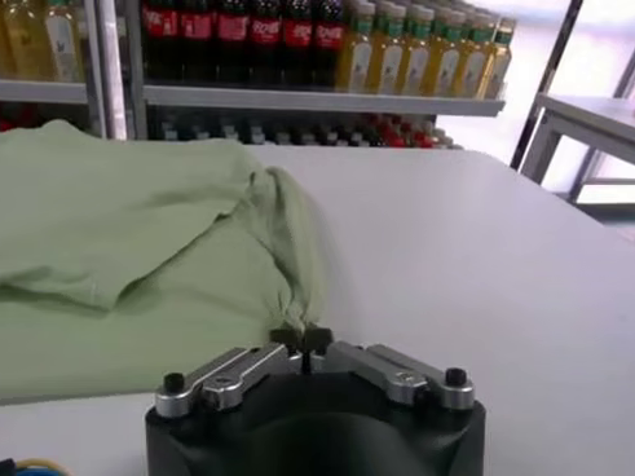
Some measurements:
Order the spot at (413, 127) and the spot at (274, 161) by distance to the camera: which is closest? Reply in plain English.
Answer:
I'd say the spot at (274, 161).
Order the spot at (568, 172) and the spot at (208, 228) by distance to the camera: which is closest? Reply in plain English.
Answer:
I'd say the spot at (208, 228).
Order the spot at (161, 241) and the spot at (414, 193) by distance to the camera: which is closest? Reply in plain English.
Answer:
I'd say the spot at (161, 241).
